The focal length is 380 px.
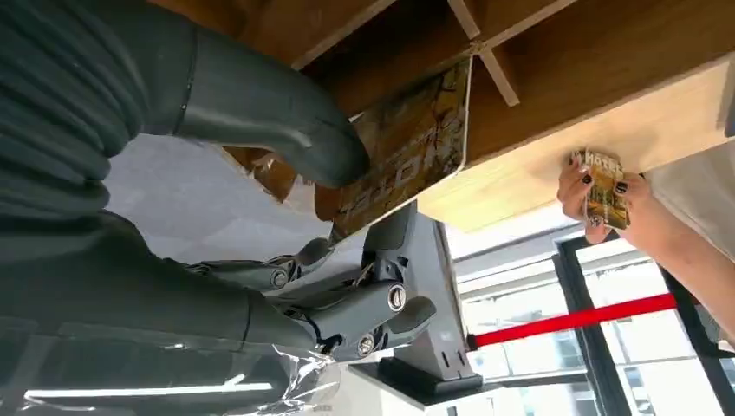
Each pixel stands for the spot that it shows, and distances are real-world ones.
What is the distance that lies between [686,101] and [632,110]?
0.169 feet

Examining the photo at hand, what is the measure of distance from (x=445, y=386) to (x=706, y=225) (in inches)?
30.41

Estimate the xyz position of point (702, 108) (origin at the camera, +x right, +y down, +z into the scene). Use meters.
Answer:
(0.345, -0.105, 0.383)

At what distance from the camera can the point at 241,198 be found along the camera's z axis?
81.40 inches

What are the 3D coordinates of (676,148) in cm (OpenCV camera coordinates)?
(37.7, -7.6, 45.4)

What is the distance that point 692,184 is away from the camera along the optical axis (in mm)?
680

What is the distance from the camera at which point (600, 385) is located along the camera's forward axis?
2.842 metres

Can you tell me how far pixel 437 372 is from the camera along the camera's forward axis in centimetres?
115.5

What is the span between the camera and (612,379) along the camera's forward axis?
283.2 cm

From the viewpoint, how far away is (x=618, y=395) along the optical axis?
277.3cm

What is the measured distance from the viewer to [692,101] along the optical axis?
36.9 cm

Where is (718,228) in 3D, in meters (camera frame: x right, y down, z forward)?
(0.638, 0.032, 0.677)

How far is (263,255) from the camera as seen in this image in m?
2.922

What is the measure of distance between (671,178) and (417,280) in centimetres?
77.5

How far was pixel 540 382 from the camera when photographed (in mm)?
3327
